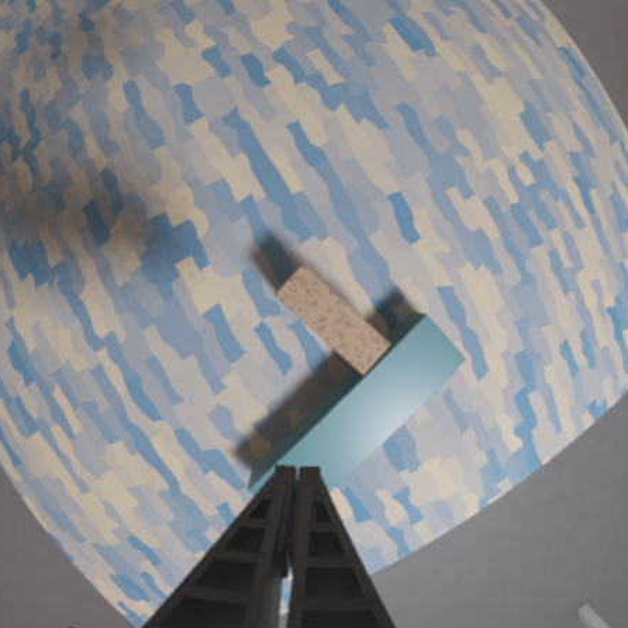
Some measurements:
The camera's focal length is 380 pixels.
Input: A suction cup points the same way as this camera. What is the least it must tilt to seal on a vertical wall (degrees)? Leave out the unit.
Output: 87
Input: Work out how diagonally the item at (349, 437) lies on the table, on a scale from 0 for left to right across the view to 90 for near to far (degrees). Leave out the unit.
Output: 45
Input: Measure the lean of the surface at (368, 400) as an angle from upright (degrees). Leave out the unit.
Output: 90
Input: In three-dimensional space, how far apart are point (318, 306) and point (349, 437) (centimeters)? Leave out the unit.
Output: 8.1
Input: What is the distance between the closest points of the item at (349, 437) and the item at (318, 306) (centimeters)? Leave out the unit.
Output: 0.5
